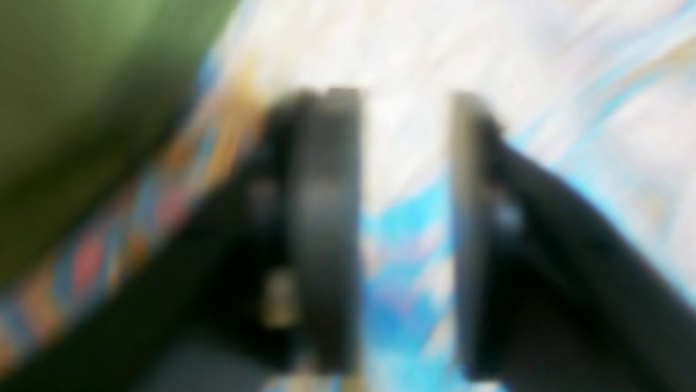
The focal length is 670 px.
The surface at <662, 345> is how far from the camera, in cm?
about 6.4 centimeters
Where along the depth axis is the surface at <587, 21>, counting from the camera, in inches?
about 8.1 inches
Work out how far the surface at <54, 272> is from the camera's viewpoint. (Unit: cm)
about 18.4 centimeters
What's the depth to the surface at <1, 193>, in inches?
about 7.0 inches
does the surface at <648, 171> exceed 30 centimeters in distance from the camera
no
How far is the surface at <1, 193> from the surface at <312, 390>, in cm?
about 9.9 centimeters
